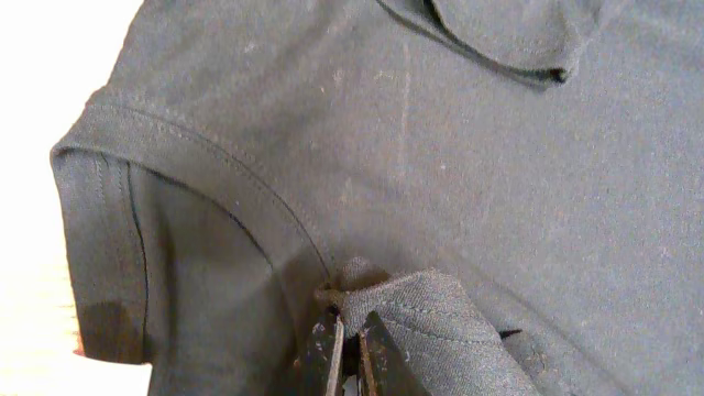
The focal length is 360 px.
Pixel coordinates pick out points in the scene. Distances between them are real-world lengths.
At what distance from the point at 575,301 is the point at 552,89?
0.110 m

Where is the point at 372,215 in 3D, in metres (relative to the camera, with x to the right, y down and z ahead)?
(0.008, 0.007, 0.158)

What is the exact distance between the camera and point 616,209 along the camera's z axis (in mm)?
188

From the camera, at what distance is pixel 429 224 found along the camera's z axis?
0.164m

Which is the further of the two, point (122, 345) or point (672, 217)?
point (672, 217)

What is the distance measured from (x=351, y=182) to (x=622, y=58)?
0.169 metres

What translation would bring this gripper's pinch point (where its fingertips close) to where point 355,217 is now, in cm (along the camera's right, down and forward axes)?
(0.2, -2.6, 6.1)

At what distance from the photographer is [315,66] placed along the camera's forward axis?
0.162 metres

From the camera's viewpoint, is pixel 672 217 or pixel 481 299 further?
pixel 672 217

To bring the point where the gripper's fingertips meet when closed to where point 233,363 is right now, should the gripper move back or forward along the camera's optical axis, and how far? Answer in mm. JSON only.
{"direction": "forward", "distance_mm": 48}

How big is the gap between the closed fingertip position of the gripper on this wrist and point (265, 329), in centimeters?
6.2

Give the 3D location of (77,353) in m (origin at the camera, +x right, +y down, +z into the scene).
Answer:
(-0.107, 0.060, 0.137)

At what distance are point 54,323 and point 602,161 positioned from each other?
264mm

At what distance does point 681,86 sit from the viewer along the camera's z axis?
198 millimetres

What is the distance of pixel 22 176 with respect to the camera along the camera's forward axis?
13.9 centimetres

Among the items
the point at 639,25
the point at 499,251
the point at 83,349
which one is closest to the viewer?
the point at 83,349

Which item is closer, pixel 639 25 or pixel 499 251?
pixel 499 251

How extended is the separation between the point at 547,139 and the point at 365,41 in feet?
0.347

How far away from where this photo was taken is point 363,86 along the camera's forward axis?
0.545 ft

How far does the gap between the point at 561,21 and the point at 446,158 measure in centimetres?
9.6

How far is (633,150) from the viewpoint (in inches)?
7.64

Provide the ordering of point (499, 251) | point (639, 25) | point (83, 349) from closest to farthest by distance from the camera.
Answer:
point (83, 349)
point (499, 251)
point (639, 25)

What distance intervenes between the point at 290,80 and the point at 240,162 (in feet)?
0.141

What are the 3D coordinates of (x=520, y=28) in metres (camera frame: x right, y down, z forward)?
(0.085, -0.087, 0.180)

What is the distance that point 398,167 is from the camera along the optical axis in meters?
0.165

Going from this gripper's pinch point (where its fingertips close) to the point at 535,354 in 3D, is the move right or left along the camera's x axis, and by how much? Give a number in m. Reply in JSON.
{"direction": "right", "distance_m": 0.086}

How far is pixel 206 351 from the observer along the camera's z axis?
144mm
